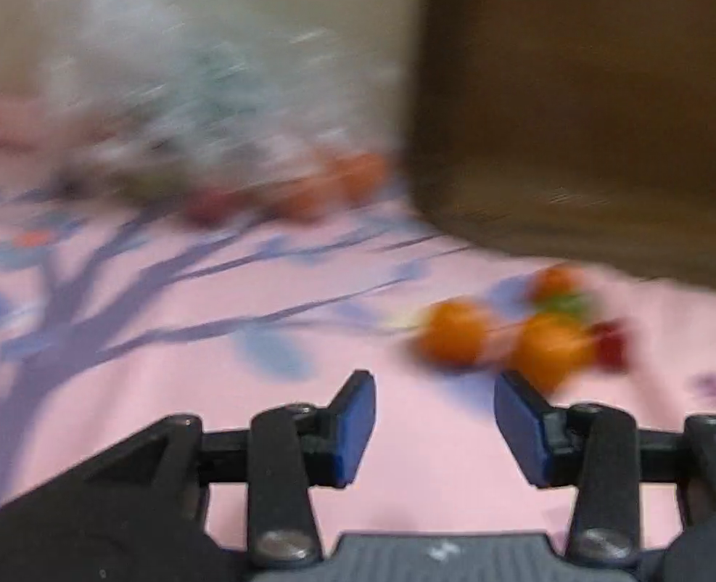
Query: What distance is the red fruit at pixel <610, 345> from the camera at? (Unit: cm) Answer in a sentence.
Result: From where the picture was taken, the red fruit at pixel <610, 345> is about 24.5 centimeters away.
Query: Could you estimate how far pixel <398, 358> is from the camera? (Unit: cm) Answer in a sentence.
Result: The camera is separated from pixel <398, 358> by 24.3 centimeters.
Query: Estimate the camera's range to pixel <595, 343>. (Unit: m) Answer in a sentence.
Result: Measured from the camera, pixel <595, 343> is 0.248 meters away.
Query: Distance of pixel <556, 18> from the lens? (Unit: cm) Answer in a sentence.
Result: The distance from the camera to pixel <556, 18> is 31.3 centimeters.
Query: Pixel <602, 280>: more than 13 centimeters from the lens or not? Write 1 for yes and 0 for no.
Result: 1
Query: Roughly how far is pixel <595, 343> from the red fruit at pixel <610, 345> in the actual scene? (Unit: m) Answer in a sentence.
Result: Pixel <595, 343> and the red fruit at pixel <610, 345> sit about 0.008 meters from each other.
